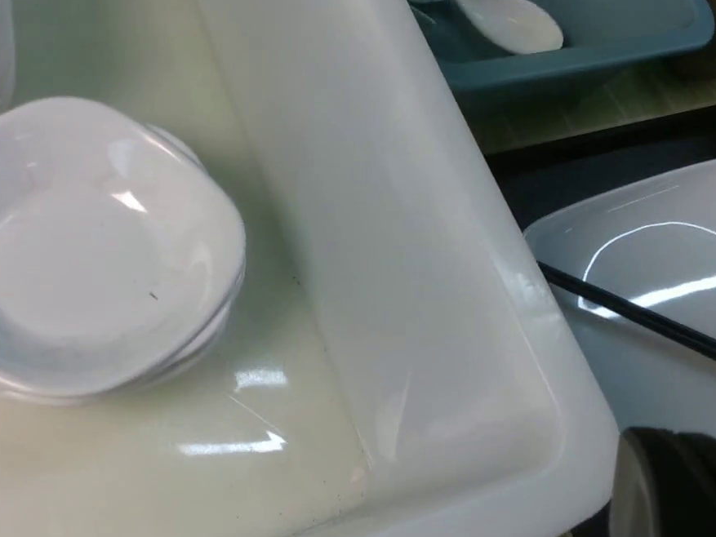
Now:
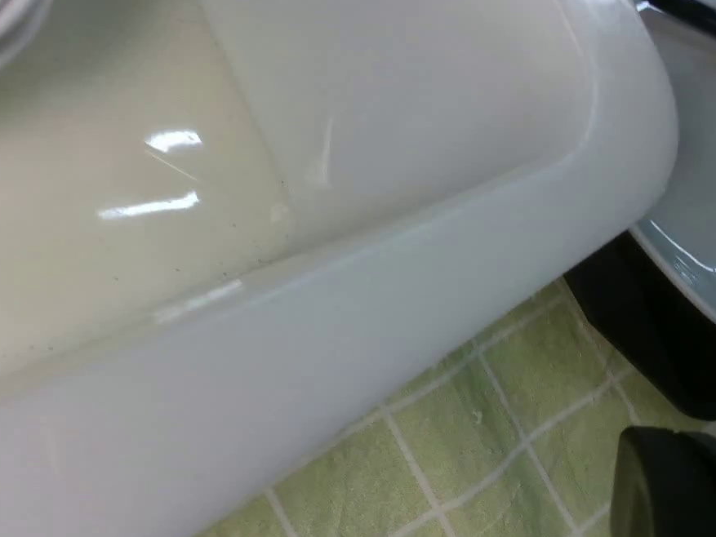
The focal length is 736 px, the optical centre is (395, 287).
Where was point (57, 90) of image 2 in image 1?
[214, 376]
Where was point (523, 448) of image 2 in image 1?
out of view
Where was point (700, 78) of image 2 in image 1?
[697, 387]
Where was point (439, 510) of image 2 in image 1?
out of view
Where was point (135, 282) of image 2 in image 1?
[246, 521]
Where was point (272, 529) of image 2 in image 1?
out of view
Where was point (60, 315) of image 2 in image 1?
out of view
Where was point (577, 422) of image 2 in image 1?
out of view
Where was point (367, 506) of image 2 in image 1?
out of view
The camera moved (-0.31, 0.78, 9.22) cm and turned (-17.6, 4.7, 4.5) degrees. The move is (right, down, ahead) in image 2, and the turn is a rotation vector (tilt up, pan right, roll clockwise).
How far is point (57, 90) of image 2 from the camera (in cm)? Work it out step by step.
Match in image 1: (214, 376)
Lens distortion: small
Without the rotation = (214, 376) rotated by (17.6, -4.7, -4.5) degrees = (145, 164)
Shift in x = 145 - 57 = 88 px
Pixels from centre = 145 - 395 = -250 px
Depth = (focal length * move right - pixels from centre * move ahead) / shift = (736 * (-0.31) - (-250) * 9.22) / 88 = (-228.16 - (-2305)) / 88 = 2076.84 / 88 = 23.6 cm
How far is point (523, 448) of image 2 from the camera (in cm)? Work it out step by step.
Match in image 1: out of view, so can't triangulate
Depth by eye ≈ 27.5 cm
